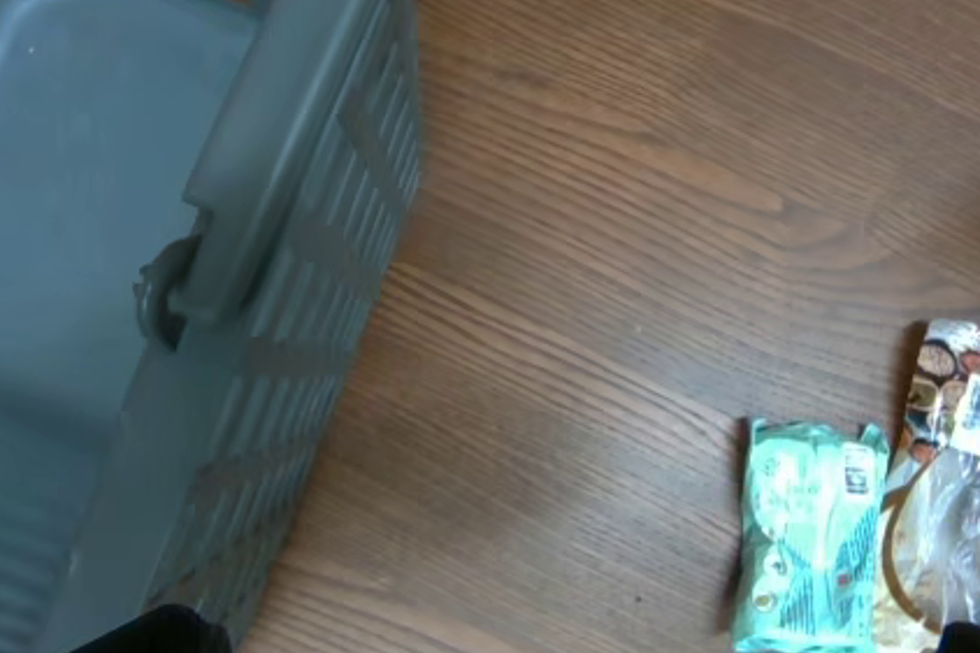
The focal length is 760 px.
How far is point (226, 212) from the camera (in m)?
0.160
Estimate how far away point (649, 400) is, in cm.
41.0
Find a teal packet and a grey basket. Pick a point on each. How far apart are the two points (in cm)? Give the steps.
Teal packet: at (816, 472), depth ≈ 38.9 cm
Grey basket: at (89, 112), depth ≈ 38.1 cm
Gap in the image plane ≈ 41.5 cm
Depth gap = 38.9 - 38.1 = 0.8 cm
Distance = √(gap in the image plane² + depth gap²) = √(41.5² + 0.8²) = 41.5 cm
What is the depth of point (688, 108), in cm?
41.4
